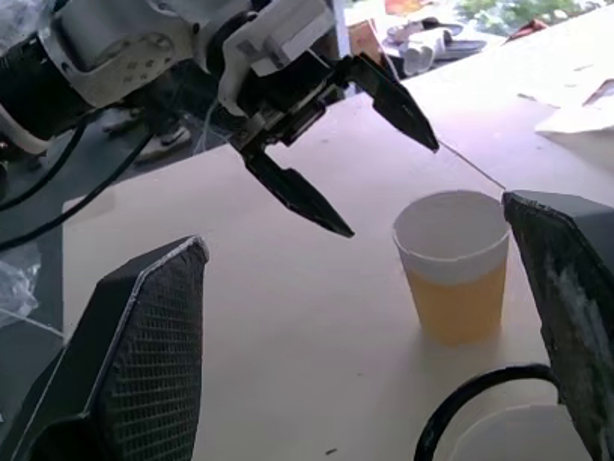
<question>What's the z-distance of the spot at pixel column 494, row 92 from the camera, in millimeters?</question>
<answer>Close to 691mm.</answer>
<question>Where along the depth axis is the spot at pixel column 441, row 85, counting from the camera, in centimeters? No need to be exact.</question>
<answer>73cm from the camera.</answer>
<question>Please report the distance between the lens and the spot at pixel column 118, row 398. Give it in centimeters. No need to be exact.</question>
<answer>Depth: 7cm.</answer>
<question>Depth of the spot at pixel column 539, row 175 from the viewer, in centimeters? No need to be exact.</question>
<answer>The spot at pixel column 539, row 175 sits about 54cm away.</answer>
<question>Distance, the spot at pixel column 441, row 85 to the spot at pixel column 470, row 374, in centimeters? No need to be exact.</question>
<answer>Around 45cm, point to point.</answer>
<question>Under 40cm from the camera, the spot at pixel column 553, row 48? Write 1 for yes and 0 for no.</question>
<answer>0</answer>
